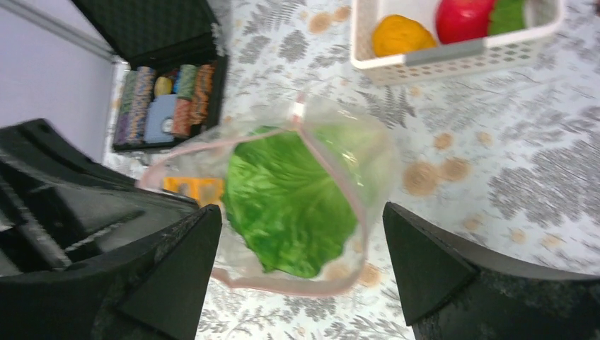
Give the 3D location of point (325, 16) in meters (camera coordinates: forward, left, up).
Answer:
(0.514, -0.037, 0.265)

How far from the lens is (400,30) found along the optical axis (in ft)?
1.246

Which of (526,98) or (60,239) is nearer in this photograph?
(60,239)

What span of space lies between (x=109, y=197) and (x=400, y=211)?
0.561ft

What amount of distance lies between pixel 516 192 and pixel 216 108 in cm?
48.3

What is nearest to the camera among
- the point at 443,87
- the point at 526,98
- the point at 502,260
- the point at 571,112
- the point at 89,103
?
the point at 502,260

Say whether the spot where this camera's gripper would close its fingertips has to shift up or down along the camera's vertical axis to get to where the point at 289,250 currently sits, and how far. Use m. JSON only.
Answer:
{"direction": "down", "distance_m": 0.040}

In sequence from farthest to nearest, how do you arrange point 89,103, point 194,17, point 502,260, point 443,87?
point 89,103 → point 194,17 → point 443,87 → point 502,260

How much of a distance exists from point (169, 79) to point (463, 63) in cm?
56.1

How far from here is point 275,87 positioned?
53.6cm

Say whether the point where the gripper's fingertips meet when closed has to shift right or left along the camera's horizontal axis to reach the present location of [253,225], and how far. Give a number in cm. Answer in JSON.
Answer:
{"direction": "left", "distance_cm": 3.7}

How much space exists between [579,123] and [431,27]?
8.35 inches

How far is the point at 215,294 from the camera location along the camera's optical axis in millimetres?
510

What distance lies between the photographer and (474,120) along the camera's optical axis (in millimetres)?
375

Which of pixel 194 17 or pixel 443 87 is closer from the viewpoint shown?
pixel 443 87

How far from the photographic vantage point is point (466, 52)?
1.042 feet

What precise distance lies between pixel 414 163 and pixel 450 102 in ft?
0.297

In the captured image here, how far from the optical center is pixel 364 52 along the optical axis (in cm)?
39.7

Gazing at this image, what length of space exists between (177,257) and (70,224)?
0.447ft

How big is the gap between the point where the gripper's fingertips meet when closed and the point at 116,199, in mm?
122

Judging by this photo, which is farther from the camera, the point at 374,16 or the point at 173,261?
the point at 374,16

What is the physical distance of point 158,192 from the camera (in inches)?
8.06

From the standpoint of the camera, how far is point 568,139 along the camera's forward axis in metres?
0.327

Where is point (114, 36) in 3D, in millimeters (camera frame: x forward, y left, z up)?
(669, 417, 303)

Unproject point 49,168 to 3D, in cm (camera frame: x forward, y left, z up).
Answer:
(17.5, 14.7, 0.3)

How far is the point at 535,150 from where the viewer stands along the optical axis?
1.113 feet

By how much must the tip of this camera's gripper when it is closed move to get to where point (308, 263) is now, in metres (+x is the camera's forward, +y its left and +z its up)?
(0.082, -0.005, -0.050)
